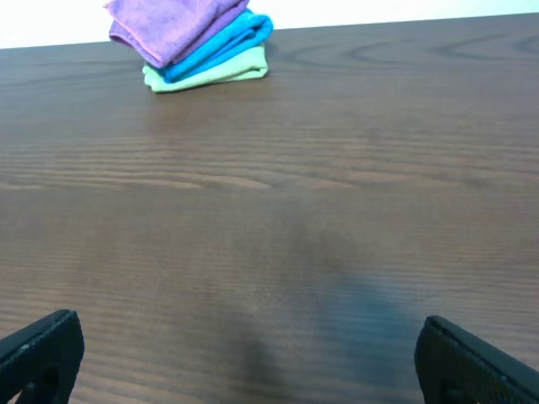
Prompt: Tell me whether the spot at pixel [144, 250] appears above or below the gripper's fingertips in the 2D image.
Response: Above

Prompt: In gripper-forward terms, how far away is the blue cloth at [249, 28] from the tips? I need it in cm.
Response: Approx. 41.9 cm

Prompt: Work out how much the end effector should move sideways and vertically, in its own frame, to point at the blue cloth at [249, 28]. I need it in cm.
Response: Right 0.4 cm, up 6.8 cm

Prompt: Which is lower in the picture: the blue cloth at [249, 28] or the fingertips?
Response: The fingertips

